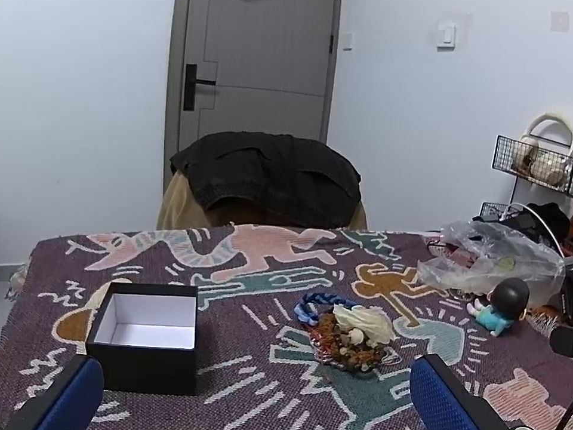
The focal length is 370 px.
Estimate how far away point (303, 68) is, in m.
1.789
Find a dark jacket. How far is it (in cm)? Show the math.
Position in the image: (299, 180)
Edge pixels: (171, 160), (359, 192)
Apparent span = √((359 − 171)² + (192 − 160)²) = 191 px
Actual span ≈ 48.9 cm
Distance = focal length × actual span ÷ apparent span = 370 × 48.9 ÷ 191 = 94.7 cm
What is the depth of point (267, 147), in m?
0.914
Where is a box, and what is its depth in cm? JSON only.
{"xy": [133, 358], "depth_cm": 31.1}
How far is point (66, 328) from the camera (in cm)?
40.2
